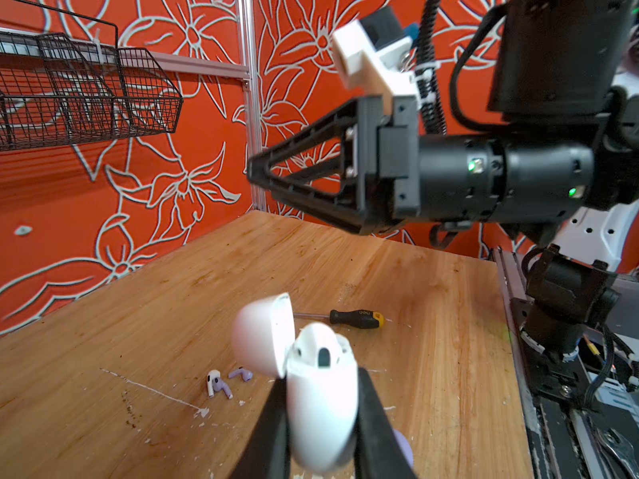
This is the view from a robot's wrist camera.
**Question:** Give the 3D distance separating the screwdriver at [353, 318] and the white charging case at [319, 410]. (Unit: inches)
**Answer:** Just about 15.2 in.

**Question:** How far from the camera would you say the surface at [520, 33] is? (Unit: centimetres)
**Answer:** Looks like 14.2 cm.

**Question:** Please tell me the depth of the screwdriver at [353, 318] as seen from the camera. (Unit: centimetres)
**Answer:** I'd say 44.3 cm.

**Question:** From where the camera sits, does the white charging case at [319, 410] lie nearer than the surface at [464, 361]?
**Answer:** Yes

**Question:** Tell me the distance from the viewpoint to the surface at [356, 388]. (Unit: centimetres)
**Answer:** Looks like 7.6 cm.

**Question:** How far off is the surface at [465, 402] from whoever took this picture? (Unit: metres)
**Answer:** The surface at [465, 402] sits about 0.342 m away.

